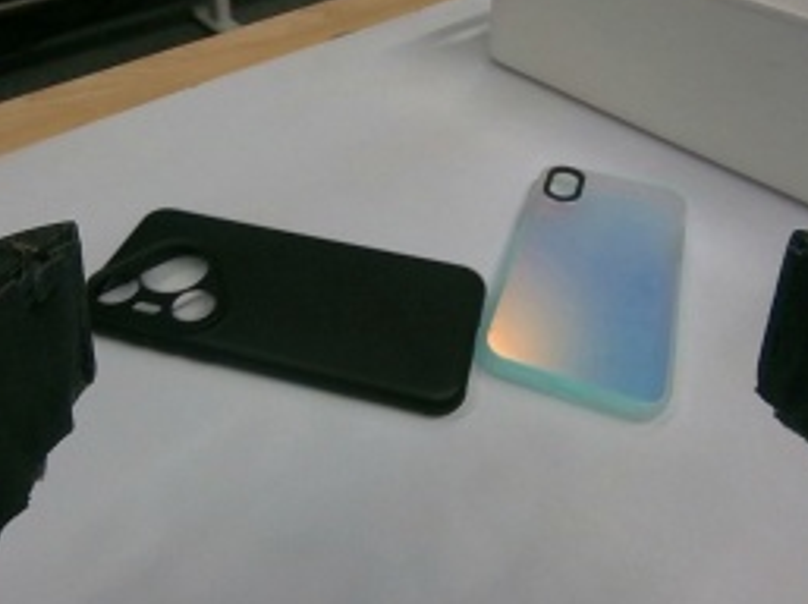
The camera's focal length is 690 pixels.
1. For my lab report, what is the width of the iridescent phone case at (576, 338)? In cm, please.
About 7.7 centimetres
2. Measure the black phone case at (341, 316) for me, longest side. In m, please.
About 0.162 metres
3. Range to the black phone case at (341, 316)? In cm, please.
About 28.1 centimetres
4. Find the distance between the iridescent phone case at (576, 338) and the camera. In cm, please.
About 28.2 centimetres
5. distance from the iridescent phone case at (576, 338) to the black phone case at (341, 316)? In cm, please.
About 9.8 centimetres
